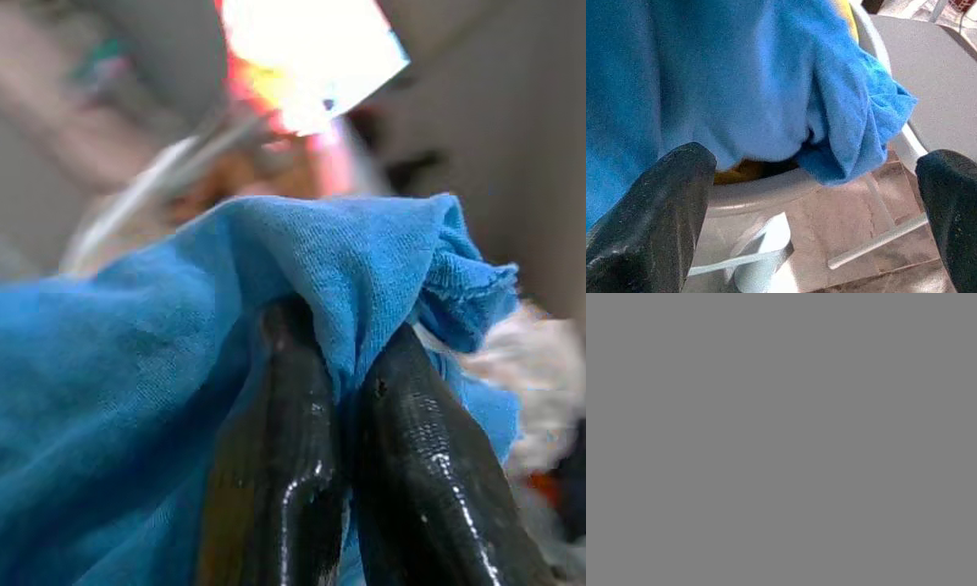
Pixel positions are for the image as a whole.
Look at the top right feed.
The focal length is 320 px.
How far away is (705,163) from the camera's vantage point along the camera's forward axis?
0.095 metres

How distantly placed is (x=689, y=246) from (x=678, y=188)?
18 mm

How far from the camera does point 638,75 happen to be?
9.8cm

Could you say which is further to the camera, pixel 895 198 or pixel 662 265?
pixel 895 198

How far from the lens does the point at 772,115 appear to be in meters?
0.145

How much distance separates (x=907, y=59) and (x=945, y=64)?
0.101 meters

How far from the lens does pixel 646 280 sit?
0.062 metres

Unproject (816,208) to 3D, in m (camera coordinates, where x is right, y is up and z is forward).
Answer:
(0.097, -0.168, 0.874)

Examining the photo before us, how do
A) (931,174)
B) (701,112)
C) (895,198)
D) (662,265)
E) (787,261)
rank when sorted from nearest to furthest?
(662,265)
(931,174)
(701,112)
(787,261)
(895,198)

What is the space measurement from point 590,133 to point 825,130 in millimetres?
106

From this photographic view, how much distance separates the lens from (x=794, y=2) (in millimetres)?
131

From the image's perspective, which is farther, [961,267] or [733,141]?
[733,141]

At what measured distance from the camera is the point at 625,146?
10.5cm

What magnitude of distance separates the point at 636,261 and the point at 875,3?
96.1 cm

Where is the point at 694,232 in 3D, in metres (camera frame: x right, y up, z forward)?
(-0.024, -0.024, 0.089)

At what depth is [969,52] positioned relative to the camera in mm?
733

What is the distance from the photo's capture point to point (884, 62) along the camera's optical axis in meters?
0.285
